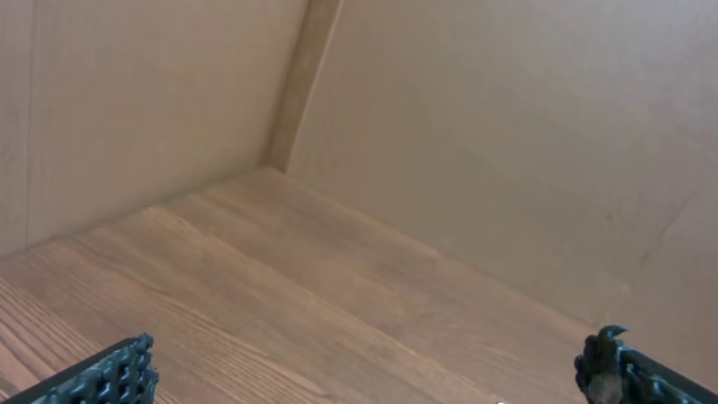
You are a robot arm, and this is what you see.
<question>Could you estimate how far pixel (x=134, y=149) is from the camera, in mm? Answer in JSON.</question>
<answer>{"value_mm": 685}</answer>
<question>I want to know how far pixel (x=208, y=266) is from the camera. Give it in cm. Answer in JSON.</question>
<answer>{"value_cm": 67.2}</answer>
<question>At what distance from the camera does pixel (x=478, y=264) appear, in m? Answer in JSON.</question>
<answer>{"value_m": 0.975}</answer>
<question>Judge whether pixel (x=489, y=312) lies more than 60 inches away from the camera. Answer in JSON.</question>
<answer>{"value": false}</answer>
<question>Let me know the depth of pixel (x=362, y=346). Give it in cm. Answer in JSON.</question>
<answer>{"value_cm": 62.7}</answer>
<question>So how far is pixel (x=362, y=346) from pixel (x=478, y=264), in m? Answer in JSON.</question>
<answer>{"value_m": 0.448}</answer>
